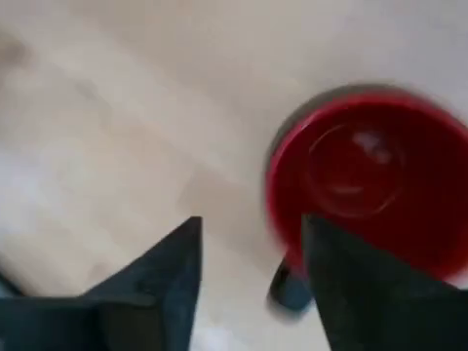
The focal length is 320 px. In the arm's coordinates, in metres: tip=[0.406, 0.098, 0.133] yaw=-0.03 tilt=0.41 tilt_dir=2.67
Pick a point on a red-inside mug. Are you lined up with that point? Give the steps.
Red-inside mug: pixel (387, 180)
Going straight down, the gripper lands at: (298, 179)
Error right in the image: about 0.053 m
Error up in the image: about 0.001 m
Image right, in the arm's axes = (cos(yaw), sin(yaw)) = (cos(-0.03), sin(-0.03)) = (1.000, -0.030)
Image up, in the arm's axes = (-sin(yaw), cos(yaw)) = (0.030, 1.000)
Move = error right * image right + error up * image up = 0.053 * (1.000, -0.030) + 0.001 * (0.030, 1.000) = (0.053, -0.001) m
Target = tip + move = (0.406, 0.098) + (0.053, -0.001) = (0.459, 0.097) m
Length of the move = sqrt(0.053^2 + (-0.001)^2) = 0.053 m
Lined up (within 0.02 m)? 0.053 >= 0.02, so no
